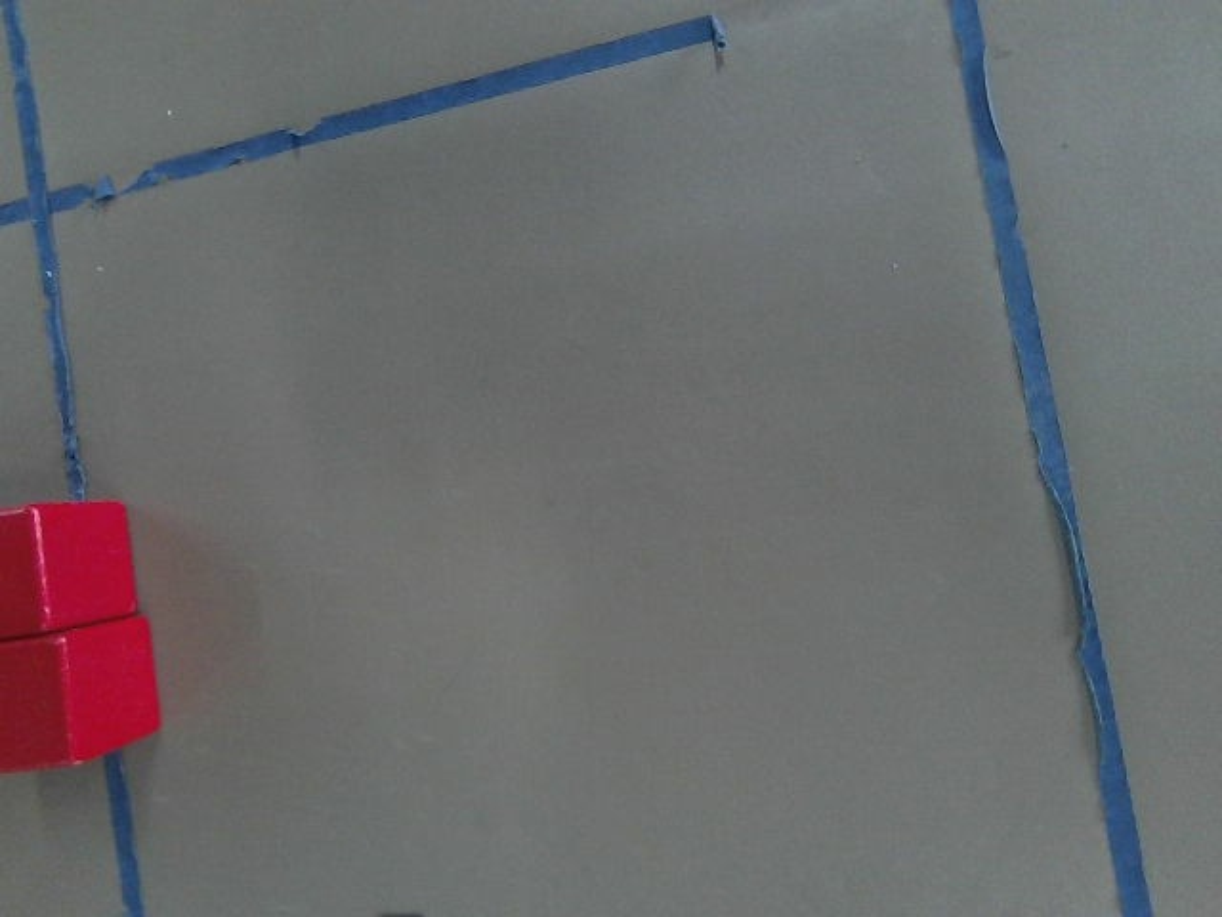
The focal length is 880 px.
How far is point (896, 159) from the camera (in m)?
0.33
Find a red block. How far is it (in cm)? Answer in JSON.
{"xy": [79, 688], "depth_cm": 33.8}
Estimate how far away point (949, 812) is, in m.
0.32
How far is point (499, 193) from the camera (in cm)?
35.9
